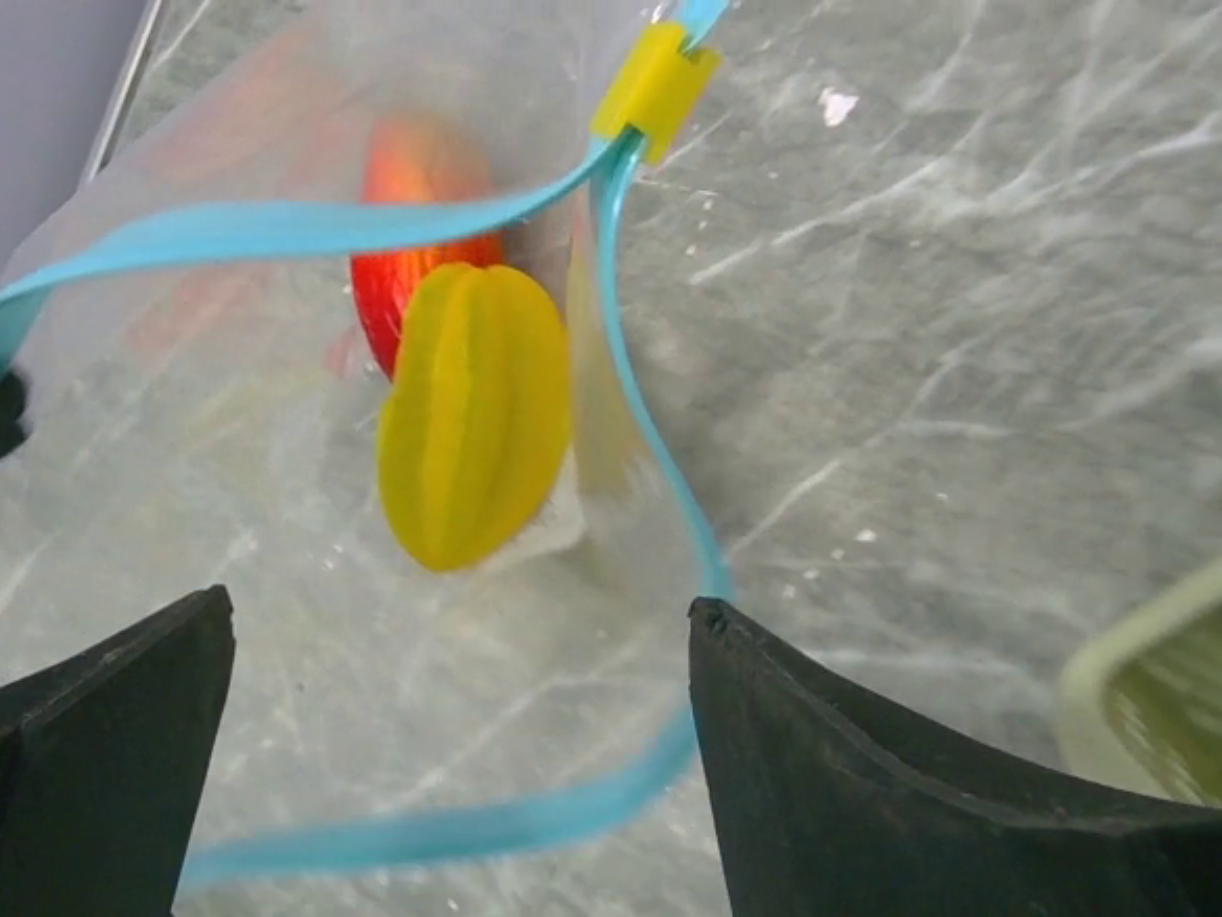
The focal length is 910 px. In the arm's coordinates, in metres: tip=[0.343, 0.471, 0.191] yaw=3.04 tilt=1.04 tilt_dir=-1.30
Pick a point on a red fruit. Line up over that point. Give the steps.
Red fruit: at (425, 158)
Where the gripper would land: (757, 581)
Gap right in the image ≈ -0.127 m
Gap up in the image ≈ 0.169 m
Image right, in the arm's axes = (cos(yaw), sin(yaw)) = (cos(3.04), sin(3.04)) = (-0.995, 0.101)
Image up, in the arm's axes = (-sin(yaw), cos(yaw)) = (-0.101, -0.995)
Move = gap right × image right + gap up × image up = -0.127 × (-0.995, 0.101) + 0.169 × (-0.101, -0.995) = (0.109, -0.181) m
Target = tip + move = (0.343, 0.471) + (0.109, -0.181) = (0.452, 0.290) m
Length of the move = √(0.109² + (-0.181)²) = 0.211 m
Lined up before moving (within 0.02 m)? 0.211 ≥ 0.02, so no
